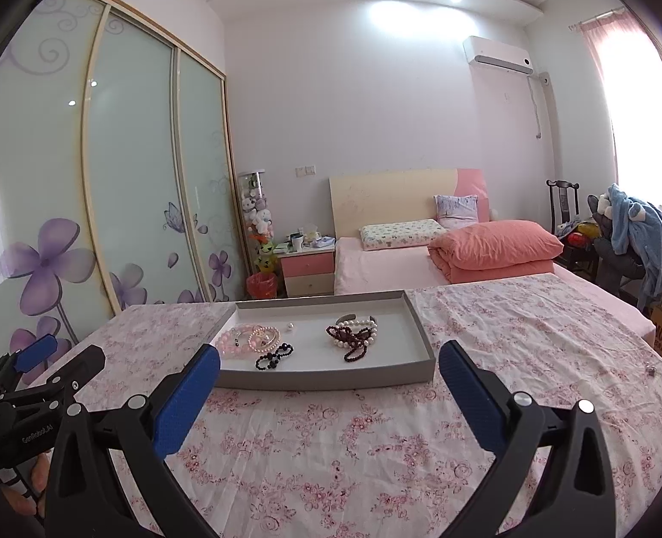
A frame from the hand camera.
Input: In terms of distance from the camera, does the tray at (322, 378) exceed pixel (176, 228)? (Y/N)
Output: N
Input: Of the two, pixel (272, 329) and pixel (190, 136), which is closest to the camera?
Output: Pixel (272, 329) sits closer.
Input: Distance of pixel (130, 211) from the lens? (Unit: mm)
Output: Roughly 1020 millimeters from the viewpoint.
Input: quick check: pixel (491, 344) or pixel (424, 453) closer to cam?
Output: That would be pixel (424, 453).
